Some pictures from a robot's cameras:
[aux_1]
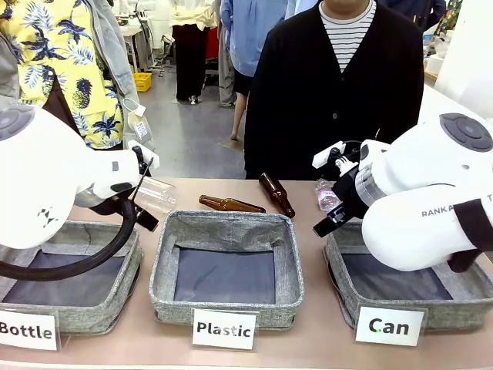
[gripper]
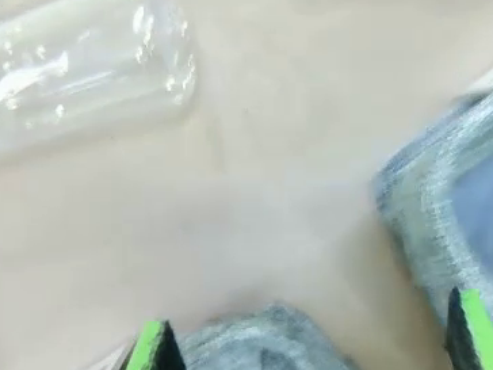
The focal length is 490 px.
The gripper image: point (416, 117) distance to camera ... 27 centimeters
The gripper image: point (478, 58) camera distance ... 27 centimeters
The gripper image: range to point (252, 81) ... 29 centimeters
